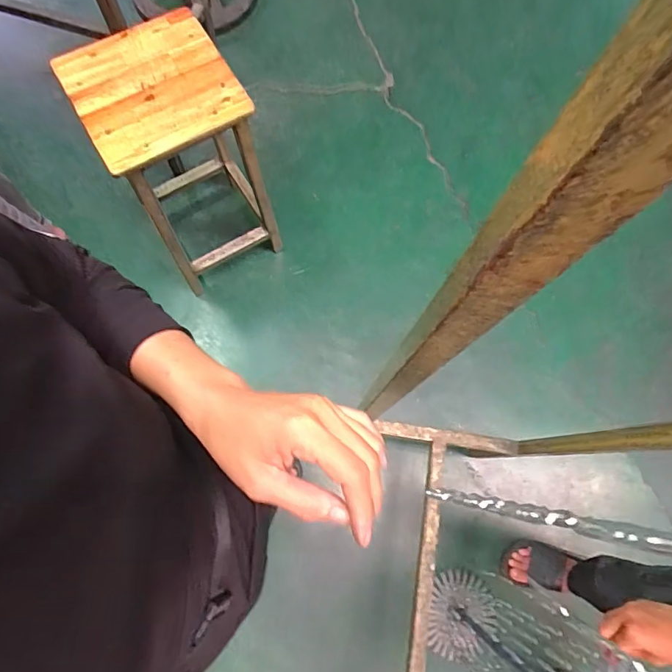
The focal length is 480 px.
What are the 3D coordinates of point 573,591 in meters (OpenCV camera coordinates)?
(0.630, 0.676, 1.264)

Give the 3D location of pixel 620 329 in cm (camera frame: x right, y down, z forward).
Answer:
(93.8, -2.1, 156.0)

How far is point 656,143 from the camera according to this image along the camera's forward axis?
0.388ft

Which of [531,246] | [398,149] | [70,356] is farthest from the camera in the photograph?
[398,149]

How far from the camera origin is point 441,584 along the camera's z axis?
1.27 metres

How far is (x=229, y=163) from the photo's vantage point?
4.728ft

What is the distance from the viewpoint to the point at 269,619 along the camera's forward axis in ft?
4.50

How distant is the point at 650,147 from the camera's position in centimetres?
12.0

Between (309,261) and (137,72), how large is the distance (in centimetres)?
76.3

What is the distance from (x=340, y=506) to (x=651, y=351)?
5.363 ft

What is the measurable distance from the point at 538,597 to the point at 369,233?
1.18m

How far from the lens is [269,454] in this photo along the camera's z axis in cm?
27.4

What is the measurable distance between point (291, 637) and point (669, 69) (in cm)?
155.9

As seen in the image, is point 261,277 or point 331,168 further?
point 331,168

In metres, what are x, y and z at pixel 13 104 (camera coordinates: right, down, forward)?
(-1.084, -0.778, 1.593)

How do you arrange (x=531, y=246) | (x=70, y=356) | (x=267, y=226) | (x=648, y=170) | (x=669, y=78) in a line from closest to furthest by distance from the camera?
(x=669, y=78) → (x=648, y=170) → (x=531, y=246) → (x=70, y=356) → (x=267, y=226)

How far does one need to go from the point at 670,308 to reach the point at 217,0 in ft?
6.29

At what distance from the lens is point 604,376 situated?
157.7 centimetres

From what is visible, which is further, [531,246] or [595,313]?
[595,313]

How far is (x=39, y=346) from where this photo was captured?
235 millimetres

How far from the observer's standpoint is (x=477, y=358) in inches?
54.20

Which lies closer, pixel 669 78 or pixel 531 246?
pixel 669 78

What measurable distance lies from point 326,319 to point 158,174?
73.8 centimetres
